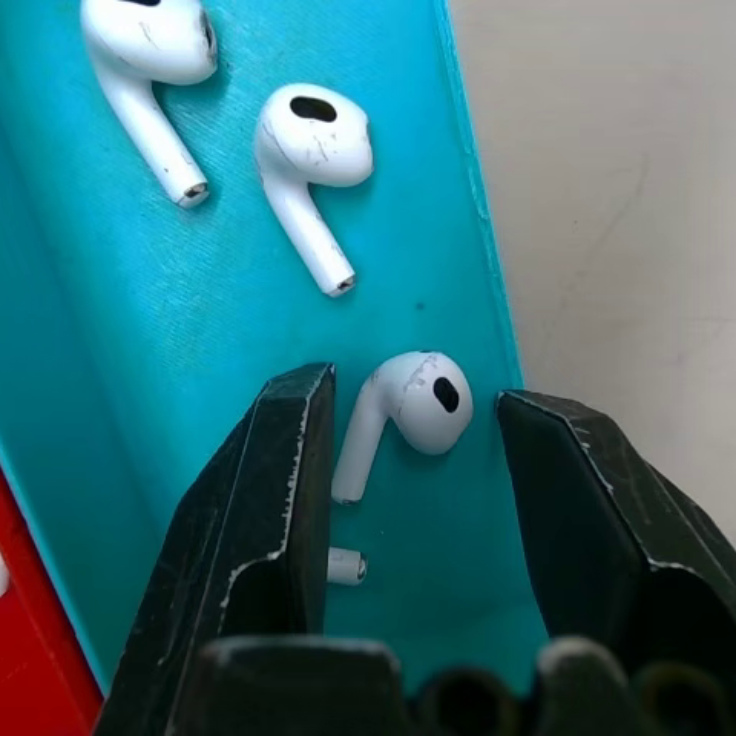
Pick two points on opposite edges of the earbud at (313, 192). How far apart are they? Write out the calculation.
Real span: about 2.8 cm
Edge pixels: (313, 85), (313, 276)
Apparent span = 276 - 85 = 191 px
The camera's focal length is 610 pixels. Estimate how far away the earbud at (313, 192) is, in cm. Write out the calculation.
Distance from the camera = focal length * real span / apparent span = 610 * 2.8 / 191 = 8.9 cm
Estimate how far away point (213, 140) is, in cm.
9.6
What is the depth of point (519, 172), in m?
0.10
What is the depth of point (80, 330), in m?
0.10
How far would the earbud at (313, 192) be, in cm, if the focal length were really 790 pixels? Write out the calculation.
Distance from the camera = focal length * real span / apparent span = 790 * 2.8 / 191 = 11.6 cm
